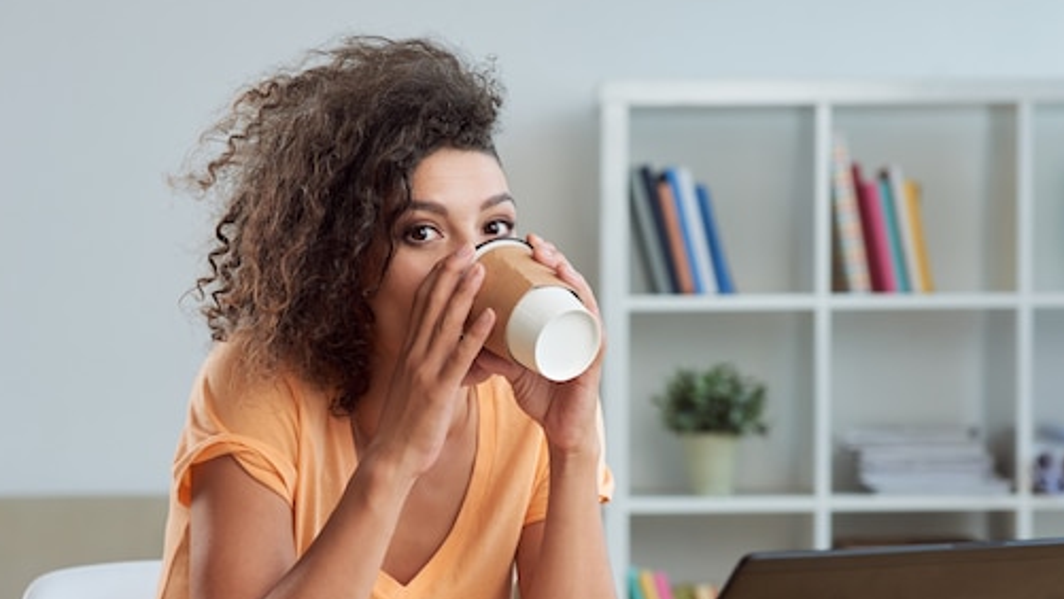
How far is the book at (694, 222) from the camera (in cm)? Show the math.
Endpoints: (677, 166), (712, 294)
True size ≈ 26.5 cm
Size in the image = √((712 - 677)² + (294 - 166)²) = 133 px
Focal length ≈ 1810 px
Distance from the camera = focal length × true size / size in the image = 1810 × 26.5 / 133 = 360.6 cm
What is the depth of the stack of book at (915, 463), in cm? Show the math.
Endpoints: (843, 437), (1008, 490)
True size ≈ 34.9 cm
Size in the image = √((1008 - 843)² + (490 - 437)²) = 173 px
Distance from the camera = focal length × true size / size in the image = 1810 × 34.9 / 173 = 365.1 cm
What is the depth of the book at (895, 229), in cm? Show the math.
Endpoints: (882, 168), (907, 292)
True size ≈ 25.3 cm
Size in the image = √((907 - 882)² + (292 - 168)²) = 126 px
Distance from the camera = focal length × true size / size in the image = 1810 × 25.3 / 126 = 363.4 cm
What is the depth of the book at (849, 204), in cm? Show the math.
Endpoints: (833, 138), (858, 292)
True size ≈ 31.1 cm
Size in the image = √((858 - 833)² + (292 - 138)²) = 156 px
Distance from the camera = focal length × true size / size in the image = 1810 × 31.1 / 156 = 360.8 cm
